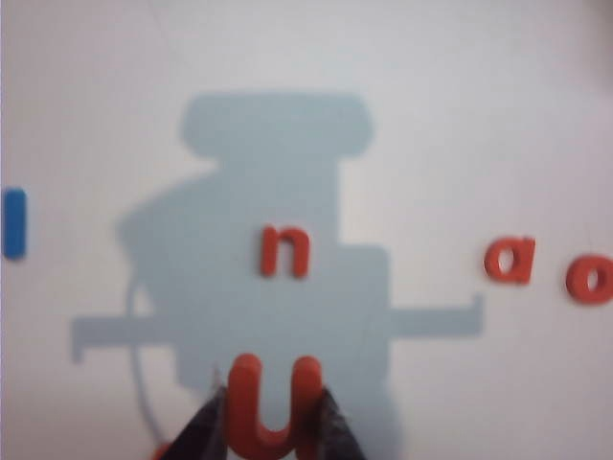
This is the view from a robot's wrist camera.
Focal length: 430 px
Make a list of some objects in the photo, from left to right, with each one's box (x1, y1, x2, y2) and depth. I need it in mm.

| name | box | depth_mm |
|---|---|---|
| red letter n | [261, 226, 309, 278] | 198 |
| red letter o | [566, 255, 613, 305] | 208 |

